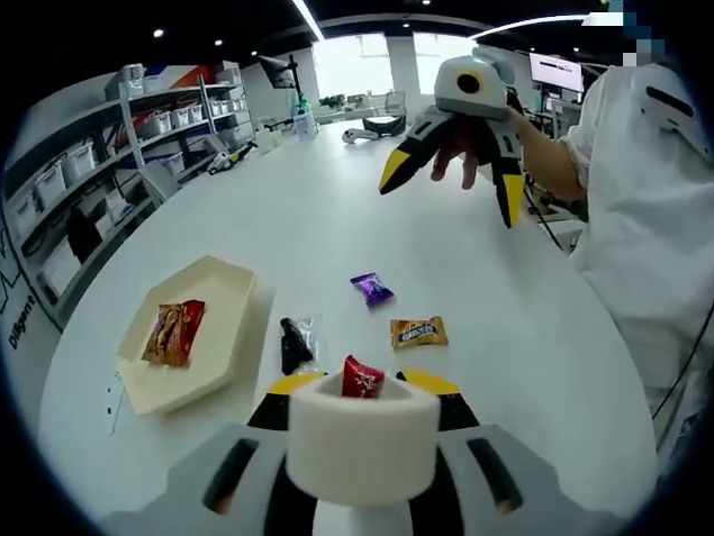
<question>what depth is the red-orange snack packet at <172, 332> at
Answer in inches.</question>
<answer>7.5 in.</answer>
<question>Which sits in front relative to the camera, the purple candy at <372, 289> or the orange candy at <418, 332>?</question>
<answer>The orange candy.</answer>
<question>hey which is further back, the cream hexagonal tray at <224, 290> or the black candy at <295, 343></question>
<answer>The cream hexagonal tray.</answer>
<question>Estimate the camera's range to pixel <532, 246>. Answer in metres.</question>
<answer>0.239 m.</answer>
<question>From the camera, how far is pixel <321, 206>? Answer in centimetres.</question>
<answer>39.2 cm.</answer>
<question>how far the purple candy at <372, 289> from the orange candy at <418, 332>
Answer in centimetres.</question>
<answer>6.2 cm.</answer>
